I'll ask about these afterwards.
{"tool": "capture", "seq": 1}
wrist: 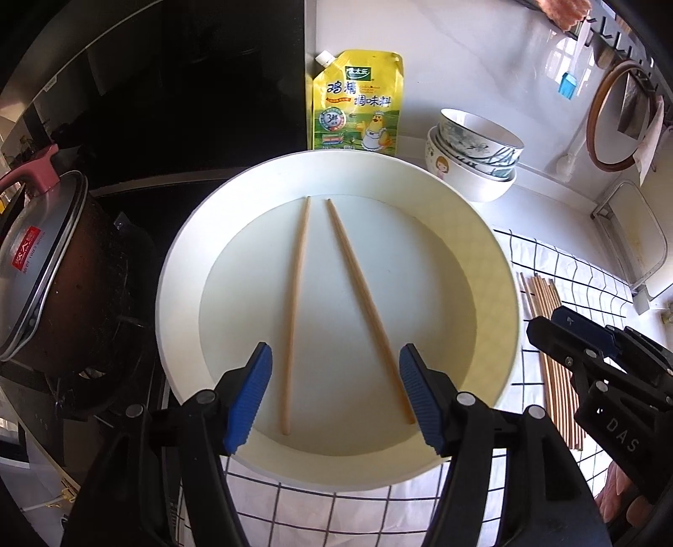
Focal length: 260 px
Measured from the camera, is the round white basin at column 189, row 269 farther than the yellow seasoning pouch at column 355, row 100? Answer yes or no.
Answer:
no
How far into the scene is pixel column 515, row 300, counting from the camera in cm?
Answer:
17.1 cm
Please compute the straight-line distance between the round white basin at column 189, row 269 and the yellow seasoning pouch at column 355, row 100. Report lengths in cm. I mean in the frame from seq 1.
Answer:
29.9 cm
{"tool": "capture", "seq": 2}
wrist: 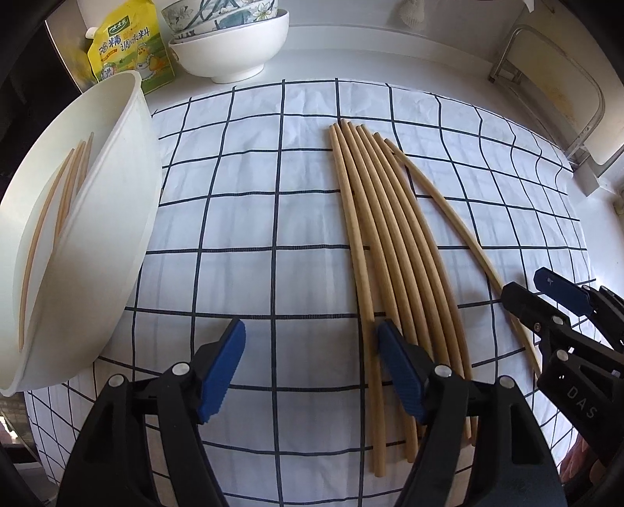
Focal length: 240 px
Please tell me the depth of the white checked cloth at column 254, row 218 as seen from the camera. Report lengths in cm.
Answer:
14.2 cm
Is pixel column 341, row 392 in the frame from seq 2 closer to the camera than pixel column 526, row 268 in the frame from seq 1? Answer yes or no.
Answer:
yes
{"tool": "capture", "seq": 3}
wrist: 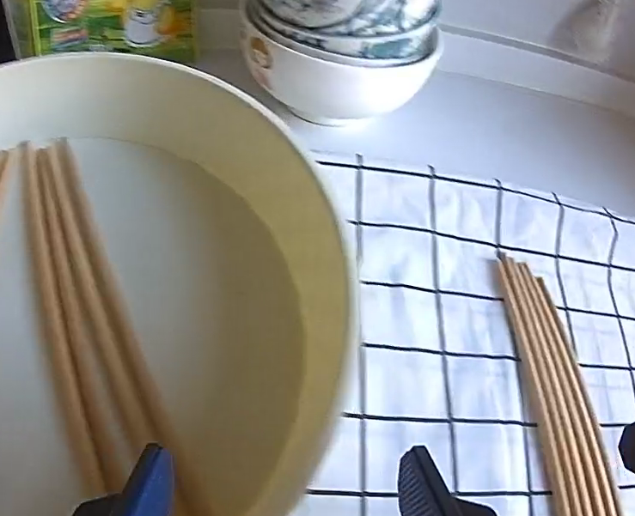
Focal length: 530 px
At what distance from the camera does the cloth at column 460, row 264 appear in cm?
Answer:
31.5 cm
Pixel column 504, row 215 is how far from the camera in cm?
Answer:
33.1 cm
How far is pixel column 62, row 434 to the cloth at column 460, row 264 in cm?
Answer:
24.0 cm
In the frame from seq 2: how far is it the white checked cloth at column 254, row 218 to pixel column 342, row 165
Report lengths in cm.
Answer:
6.8 cm
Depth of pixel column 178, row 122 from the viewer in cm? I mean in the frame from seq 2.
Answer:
17.1 cm
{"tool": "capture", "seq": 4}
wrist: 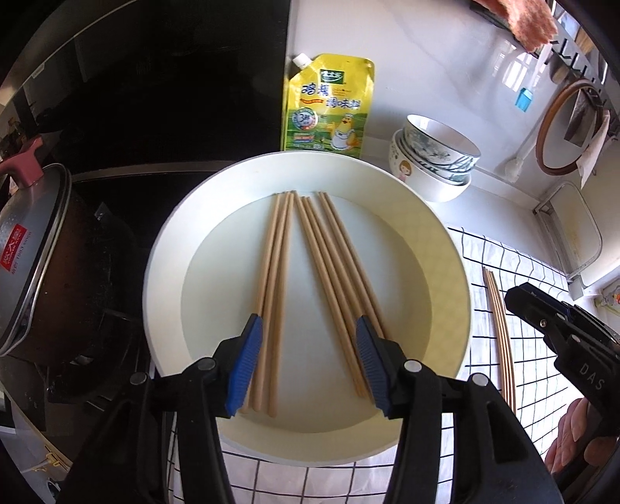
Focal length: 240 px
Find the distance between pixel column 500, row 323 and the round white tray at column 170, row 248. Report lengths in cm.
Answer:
42.1 cm
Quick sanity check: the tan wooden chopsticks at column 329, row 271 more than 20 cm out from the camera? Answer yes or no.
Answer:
yes
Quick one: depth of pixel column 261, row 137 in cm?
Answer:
28.8 cm
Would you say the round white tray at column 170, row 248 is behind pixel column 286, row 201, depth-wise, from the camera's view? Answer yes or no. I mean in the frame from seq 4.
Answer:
no
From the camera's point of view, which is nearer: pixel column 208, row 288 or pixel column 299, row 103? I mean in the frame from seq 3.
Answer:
pixel column 208, row 288
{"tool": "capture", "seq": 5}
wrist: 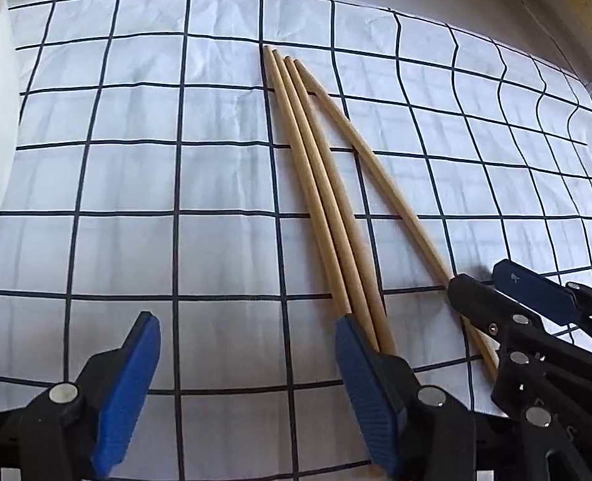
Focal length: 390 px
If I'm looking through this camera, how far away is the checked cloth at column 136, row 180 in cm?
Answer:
16.7 cm
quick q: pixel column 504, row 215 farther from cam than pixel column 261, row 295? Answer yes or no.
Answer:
yes
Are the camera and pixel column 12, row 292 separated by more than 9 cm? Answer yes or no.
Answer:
yes
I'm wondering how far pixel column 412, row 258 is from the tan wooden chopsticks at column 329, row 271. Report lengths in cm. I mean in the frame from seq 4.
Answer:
10.4 cm
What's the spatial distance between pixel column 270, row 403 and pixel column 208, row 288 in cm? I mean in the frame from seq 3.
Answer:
6.4 cm
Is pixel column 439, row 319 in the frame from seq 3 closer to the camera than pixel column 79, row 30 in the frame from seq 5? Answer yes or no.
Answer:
no
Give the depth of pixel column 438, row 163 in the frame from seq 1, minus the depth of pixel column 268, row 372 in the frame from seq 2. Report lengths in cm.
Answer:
16.6 cm
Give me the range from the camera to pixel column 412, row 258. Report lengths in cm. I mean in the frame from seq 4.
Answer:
26.1 cm
